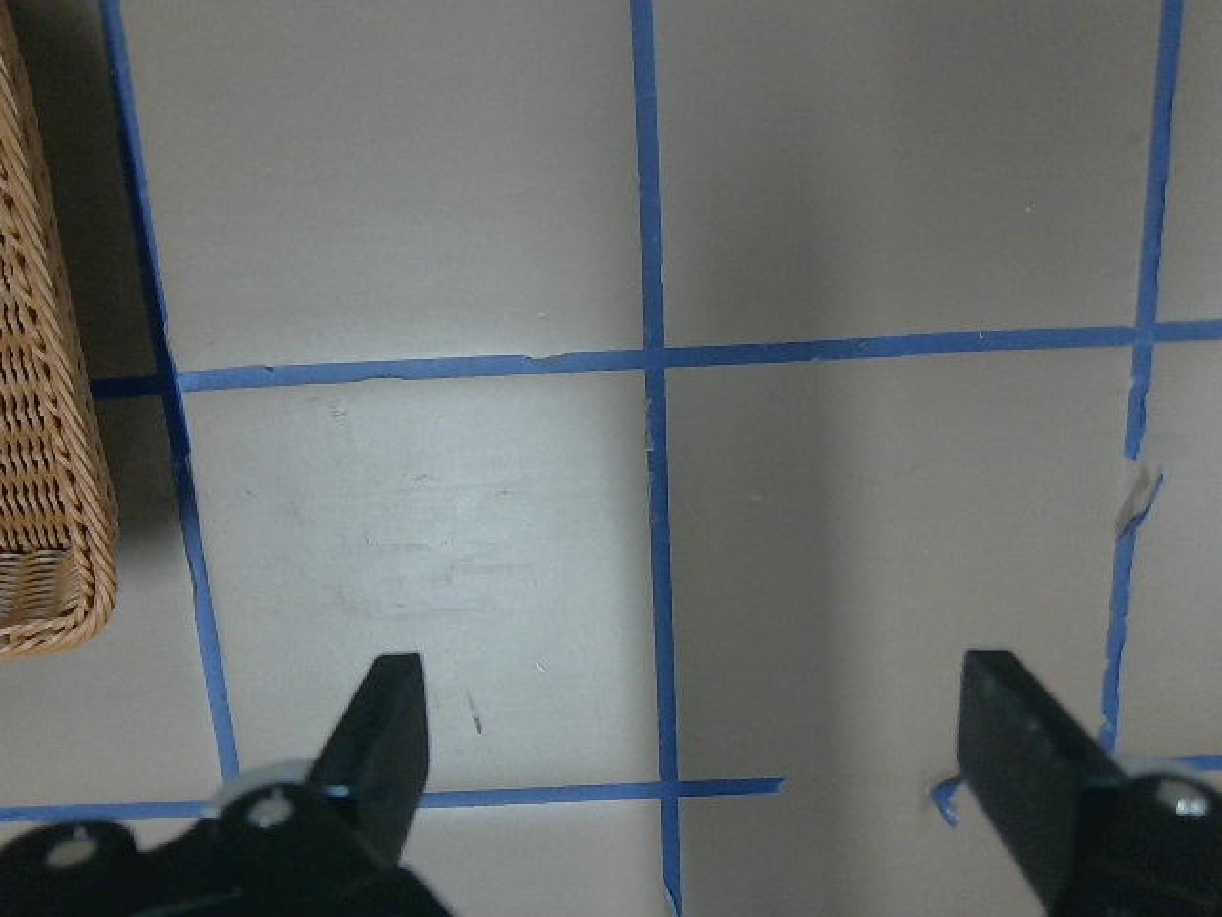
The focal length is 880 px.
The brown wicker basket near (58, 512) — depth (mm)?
432 millimetres
